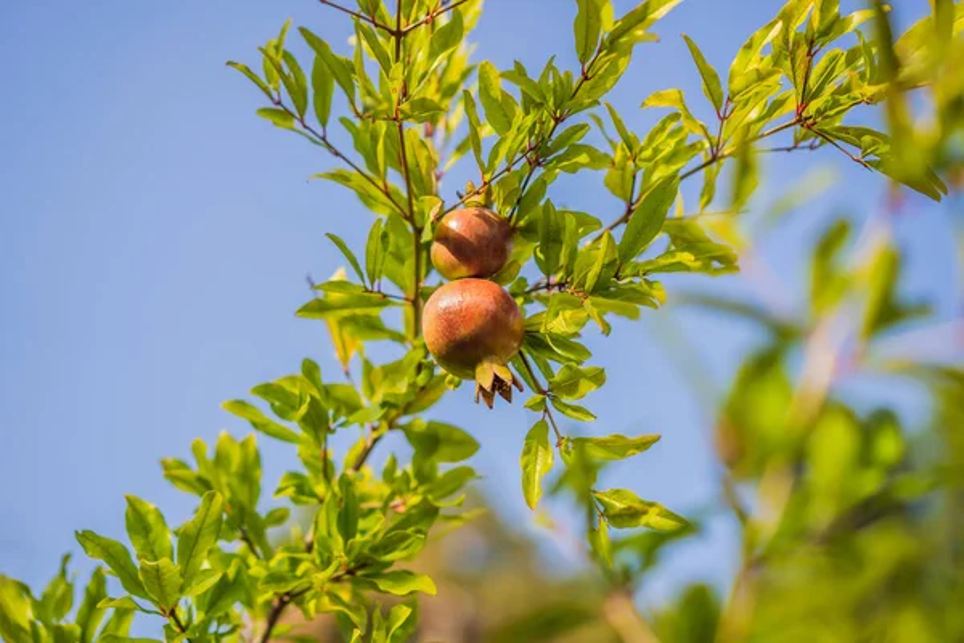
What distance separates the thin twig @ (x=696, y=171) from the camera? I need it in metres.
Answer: 0.907 m
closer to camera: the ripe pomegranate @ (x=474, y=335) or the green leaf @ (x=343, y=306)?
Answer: the ripe pomegranate
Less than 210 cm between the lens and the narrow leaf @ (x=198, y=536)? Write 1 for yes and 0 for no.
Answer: 1
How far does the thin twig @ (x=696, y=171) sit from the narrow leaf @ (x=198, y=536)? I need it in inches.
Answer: 17.3 in
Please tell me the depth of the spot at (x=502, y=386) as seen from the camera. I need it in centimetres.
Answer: 81.9 cm
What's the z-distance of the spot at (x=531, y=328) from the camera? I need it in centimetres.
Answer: 84.4 cm
